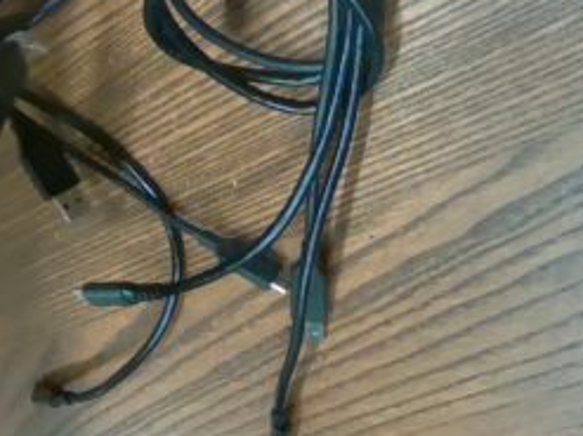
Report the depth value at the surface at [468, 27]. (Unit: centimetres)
about 23.7 centimetres
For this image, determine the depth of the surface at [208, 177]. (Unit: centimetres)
about 30.2 centimetres
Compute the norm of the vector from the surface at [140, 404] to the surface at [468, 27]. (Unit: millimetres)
about 239 millimetres
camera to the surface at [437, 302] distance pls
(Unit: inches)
about 11.0 inches
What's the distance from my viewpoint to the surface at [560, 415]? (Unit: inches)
about 10.9 inches
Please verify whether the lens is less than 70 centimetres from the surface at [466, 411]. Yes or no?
yes
